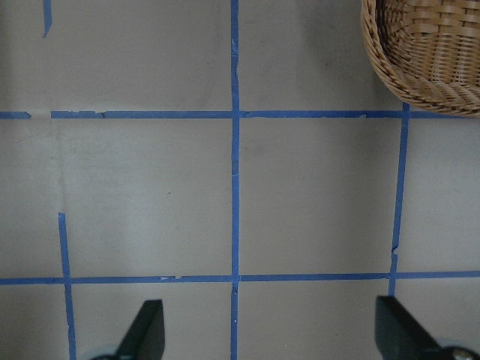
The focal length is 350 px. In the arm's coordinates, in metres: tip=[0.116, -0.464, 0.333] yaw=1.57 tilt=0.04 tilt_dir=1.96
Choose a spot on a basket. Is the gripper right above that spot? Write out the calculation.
Basket: pixel (422, 43)
Where the gripper would land: (243, 197)
Gap right in the image ≈ 0.240 m
Gap up in the image ≈ 0.201 m
Image right, in the arm's axes = (cos(yaw), sin(yaw)) = (cos(1.57), sin(1.57)) = (0.001, 1.000)
Image up, in the arm's axes = (-sin(yaw), cos(yaw)) = (-1.000, 0.001)
Move = gap right × image right + gap up × image up = 0.240 × (0.001, 1.000) + 0.201 × (-1.000, 0.001) = (-0.201, 0.240) m
New position = tip + move = (0.116, -0.464) + (-0.201, 0.240) = (-0.085, -0.224) m
Length of the move = √((-0.201)² + 0.240²) = 0.313 m
Lined up (within 0.02 m)? 0.313 ≥ 0.02, so no
